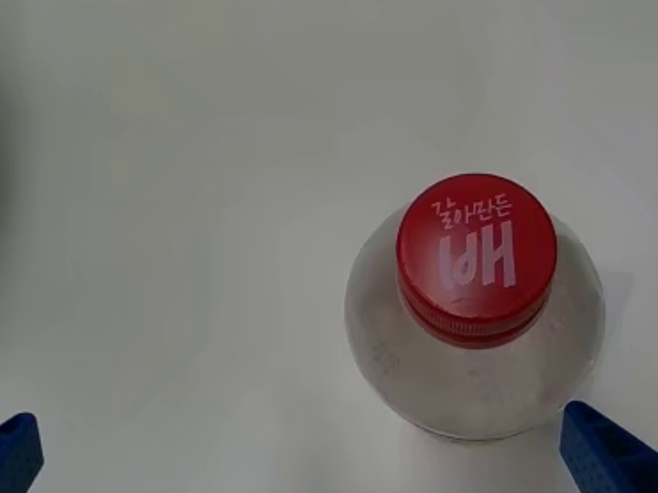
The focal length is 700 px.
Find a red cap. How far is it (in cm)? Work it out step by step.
Location: (465, 258)
Edges: (476, 174), (476, 344)
Span in pixels = 344 - 174 = 170 px
Actual span: about 3.4 cm
Distance from the camera = focal length * actual span / span in pixels = 700 * 3.4 / 170 = 14.0 cm
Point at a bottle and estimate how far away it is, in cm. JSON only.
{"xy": [474, 305], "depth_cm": 12.6}
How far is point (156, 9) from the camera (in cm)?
42.2
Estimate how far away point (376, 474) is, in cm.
31.8
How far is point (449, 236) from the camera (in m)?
0.131
